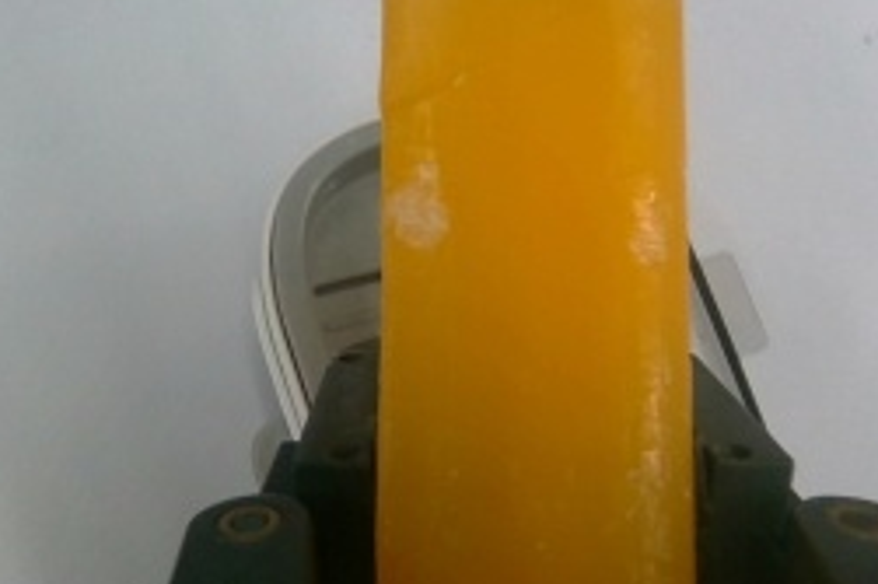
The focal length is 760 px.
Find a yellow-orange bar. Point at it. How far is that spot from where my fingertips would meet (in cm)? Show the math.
Where the fingertips would meet: pixel (503, 400), depth: about 11.2 cm
Yellow-orange bar: pixel (533, 498), depth: about 6.9 cm
Forward = object depth - fingertip depth = 6.9 - 11.2 = -4.3 cm
Right of the fingertips: about -0.1 cm
Down from the fingertips: about 0.6 cm
Straight-line distance = sqrt(forward^2 + right^2 + down^2) = sqrt((-4.3)^2 + (-0.1)^2 + 0.6^2) = 4.3 cm
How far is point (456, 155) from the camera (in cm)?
7.1
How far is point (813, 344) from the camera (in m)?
0.21
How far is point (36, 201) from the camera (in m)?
0.20
